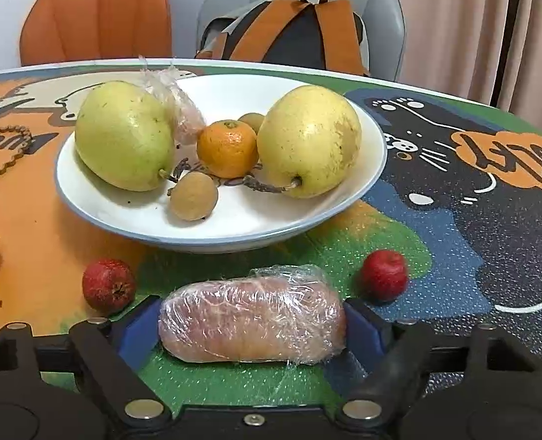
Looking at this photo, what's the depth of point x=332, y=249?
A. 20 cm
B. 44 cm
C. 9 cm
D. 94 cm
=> A
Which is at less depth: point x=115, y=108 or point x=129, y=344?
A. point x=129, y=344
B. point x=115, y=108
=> A
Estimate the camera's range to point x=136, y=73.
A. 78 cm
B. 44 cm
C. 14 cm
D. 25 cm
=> B
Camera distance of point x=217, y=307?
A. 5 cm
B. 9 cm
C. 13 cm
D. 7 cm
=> C
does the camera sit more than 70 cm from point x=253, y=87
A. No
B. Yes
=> A
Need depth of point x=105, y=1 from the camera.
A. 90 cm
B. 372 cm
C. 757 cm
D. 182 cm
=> A
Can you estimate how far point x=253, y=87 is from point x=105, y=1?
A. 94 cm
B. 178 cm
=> A
